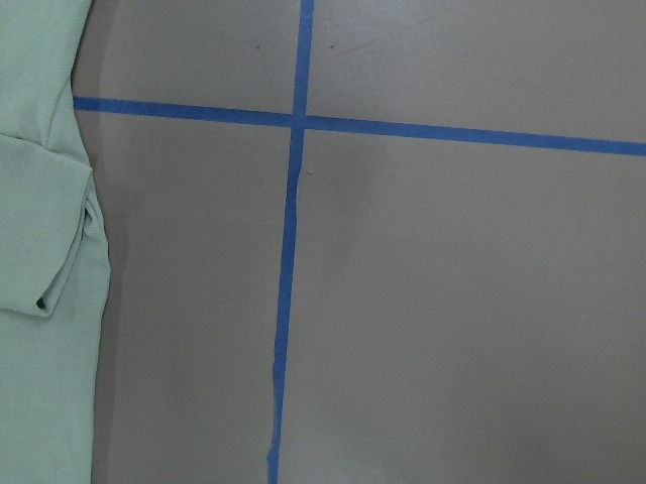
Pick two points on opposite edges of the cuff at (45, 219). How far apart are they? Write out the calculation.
Actual span ≈ 12.1 cm
Edge pixels: (45, 150), (45, 317)
Span in the image = 317 − 150 = 167 px
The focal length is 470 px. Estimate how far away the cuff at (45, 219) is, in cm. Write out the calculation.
Depth = focal length × actual span ÷ span in the image = 470 × 12.1 ÷ 167 = 34.1 cm
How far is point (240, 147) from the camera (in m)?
0.35
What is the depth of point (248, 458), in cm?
35.6
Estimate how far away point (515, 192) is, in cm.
36.1
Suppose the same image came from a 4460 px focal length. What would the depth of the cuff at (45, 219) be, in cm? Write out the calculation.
Depth = focal length × actual span ÷ span in the image = 4460 × 12.1 ÷ 167 = 323.1 cm
